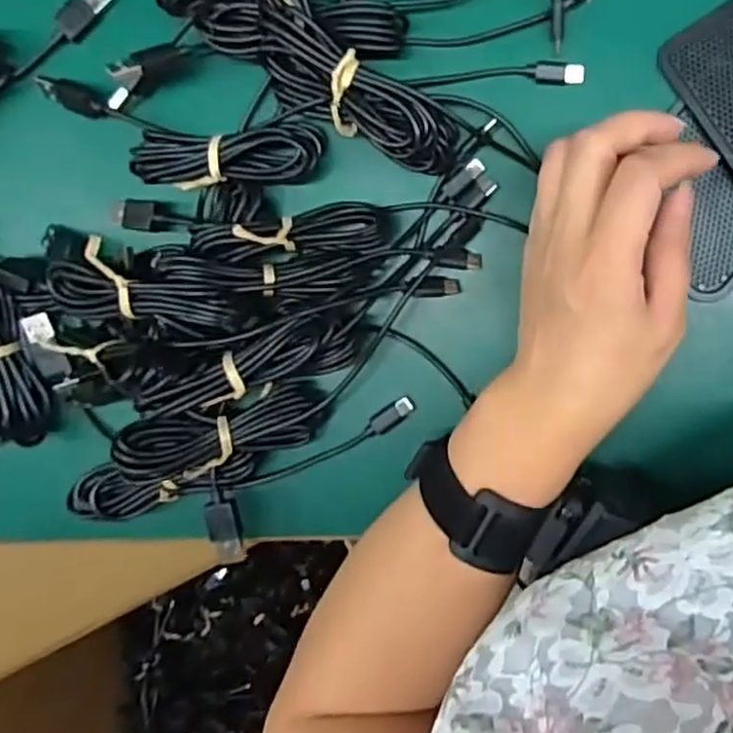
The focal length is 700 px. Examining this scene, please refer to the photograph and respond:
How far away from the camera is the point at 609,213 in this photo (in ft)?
0.797

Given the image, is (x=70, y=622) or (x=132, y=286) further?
(x=70, y=622)

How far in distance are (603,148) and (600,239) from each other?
0.039 m

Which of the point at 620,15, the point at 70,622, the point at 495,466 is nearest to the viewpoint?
the point at 495,466

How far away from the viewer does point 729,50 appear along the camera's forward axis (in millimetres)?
293

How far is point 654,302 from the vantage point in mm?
256

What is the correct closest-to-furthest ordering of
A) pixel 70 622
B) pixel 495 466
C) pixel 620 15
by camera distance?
pixel 495 466 < pixel 620 15 < pixel 70 622

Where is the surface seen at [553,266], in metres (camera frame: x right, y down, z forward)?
(0.075, -0.040, 0.263)

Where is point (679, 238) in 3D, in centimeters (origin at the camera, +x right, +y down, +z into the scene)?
(12.8, -5.2, 26.0)

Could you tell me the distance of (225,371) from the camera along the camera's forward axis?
0.320m

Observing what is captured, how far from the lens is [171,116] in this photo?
0.355 meters

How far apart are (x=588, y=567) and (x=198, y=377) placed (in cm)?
18.0

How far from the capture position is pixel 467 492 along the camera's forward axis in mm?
298

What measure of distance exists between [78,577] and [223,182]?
775 mm

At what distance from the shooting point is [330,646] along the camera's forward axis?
1.135 ft

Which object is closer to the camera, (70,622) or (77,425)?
(77,425)

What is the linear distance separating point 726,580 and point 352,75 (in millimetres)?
250

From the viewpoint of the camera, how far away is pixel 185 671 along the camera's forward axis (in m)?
0.923

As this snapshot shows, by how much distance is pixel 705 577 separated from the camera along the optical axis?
0.766 feet

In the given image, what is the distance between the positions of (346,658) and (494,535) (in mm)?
94

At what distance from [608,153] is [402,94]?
10.3 centimetres

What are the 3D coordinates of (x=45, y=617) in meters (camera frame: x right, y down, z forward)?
(-0.350, 0.277, 0.918)
